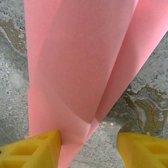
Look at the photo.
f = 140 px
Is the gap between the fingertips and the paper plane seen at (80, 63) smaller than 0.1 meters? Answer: Yep.
